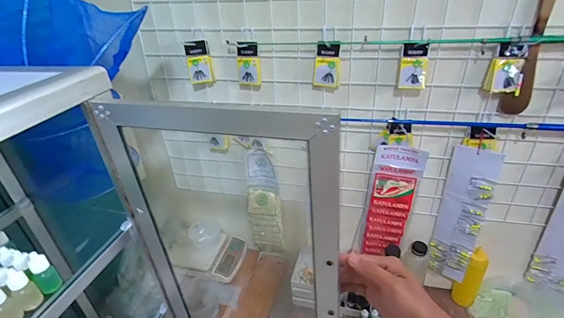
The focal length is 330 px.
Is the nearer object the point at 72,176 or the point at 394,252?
the point at 72,176

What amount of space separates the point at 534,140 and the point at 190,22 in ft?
2.571

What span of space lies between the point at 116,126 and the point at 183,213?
691 millimetres

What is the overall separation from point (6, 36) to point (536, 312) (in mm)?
1250

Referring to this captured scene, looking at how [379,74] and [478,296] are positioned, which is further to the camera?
[478,296]

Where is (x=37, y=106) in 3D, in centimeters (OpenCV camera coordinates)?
(-25.0, -5.3, 33.5)

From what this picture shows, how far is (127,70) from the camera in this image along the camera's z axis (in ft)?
2.744

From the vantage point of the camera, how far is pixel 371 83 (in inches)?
28.37

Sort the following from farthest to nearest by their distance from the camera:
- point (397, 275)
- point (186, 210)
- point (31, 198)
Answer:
point (186, 210) → point (31, 198) → point (397, 275)

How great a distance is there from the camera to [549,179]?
727 millimetres

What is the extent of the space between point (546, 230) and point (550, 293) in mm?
227

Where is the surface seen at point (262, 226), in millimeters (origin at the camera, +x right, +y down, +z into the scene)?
(-57, 197, 953)

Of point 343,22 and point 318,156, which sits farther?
point 343,22

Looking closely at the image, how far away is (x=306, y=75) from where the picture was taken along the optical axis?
29.11 inches

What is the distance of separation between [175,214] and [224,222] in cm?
15.4

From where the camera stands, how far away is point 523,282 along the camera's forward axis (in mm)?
891

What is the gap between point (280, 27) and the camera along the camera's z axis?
700mm

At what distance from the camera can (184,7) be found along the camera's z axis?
28.46 inches

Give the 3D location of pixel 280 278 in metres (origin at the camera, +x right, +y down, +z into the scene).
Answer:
(-0.003, 0.365, 1.001)

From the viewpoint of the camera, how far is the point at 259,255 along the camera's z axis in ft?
3.359

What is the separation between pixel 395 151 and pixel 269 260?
511 mm

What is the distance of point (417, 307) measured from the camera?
0.388m

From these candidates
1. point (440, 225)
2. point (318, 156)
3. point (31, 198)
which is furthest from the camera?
point (440, 225)
